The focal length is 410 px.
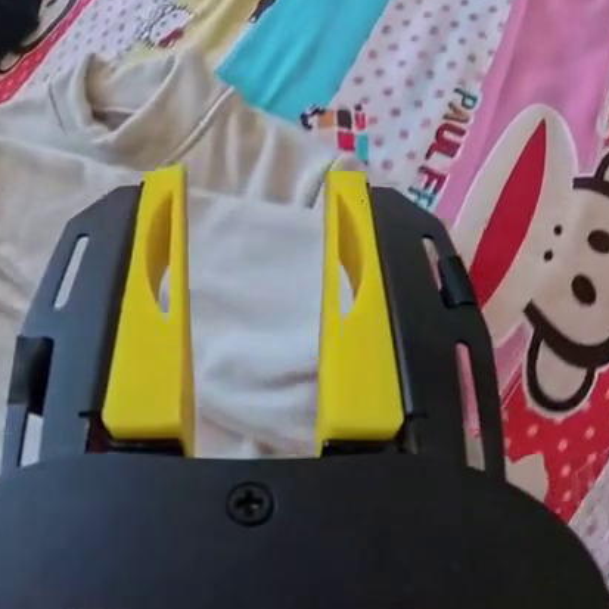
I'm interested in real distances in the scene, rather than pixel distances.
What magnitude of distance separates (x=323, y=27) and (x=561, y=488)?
1.423ft

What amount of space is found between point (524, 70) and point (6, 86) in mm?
589

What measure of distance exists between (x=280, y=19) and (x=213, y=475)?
40.4 cm

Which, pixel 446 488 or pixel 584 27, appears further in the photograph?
pixel 584 27

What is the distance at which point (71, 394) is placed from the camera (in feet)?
0.21

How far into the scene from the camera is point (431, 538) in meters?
0.05

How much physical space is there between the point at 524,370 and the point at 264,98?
303 millimetres

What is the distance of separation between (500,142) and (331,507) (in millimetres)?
320

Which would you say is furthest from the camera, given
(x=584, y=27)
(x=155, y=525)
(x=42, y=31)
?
(x=42, y=31)

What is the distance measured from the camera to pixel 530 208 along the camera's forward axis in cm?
28.6

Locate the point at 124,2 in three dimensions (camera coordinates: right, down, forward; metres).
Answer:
(-0.209, -0.344, 0.362)

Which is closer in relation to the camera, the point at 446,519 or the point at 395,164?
the point at 446,519

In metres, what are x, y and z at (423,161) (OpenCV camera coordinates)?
(0.096, -0.107, 0.307)

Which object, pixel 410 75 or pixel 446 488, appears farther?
pixel 410 75

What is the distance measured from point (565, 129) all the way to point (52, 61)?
1.804 ft

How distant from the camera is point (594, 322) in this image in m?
0.27

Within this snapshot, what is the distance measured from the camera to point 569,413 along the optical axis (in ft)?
0.90

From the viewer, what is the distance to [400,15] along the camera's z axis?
12.49 inches

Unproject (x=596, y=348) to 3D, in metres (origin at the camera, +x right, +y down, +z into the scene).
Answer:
(0.214, 0.045, 0.273)

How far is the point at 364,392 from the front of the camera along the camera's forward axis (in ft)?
0.24

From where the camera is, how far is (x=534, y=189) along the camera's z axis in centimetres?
28.5

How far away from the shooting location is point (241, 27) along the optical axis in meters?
0.34

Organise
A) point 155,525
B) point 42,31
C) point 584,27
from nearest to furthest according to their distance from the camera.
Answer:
point 155,525 → point 584,27 → point 42,31
